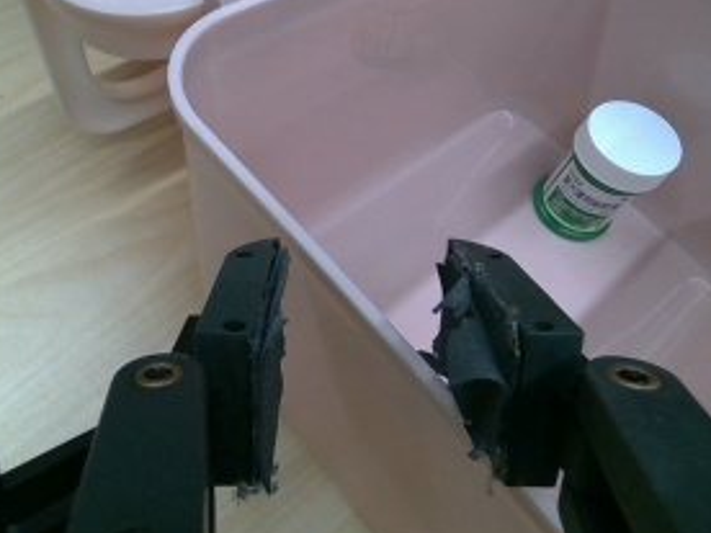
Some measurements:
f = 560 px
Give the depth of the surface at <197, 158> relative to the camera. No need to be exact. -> The camera is 11 centimetres from the surface at <197, 158>.
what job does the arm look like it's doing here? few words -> Moving an item into or out of a bin
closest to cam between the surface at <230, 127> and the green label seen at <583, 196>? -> I'd say the surface at <230, 127>.
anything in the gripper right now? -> No, the jaws are open with nothing held between them.
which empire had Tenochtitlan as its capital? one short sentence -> Tenochtitlan was the capital of the Aztec Empire.
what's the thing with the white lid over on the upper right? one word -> Bottle
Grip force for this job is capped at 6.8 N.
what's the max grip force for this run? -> 6.8 N
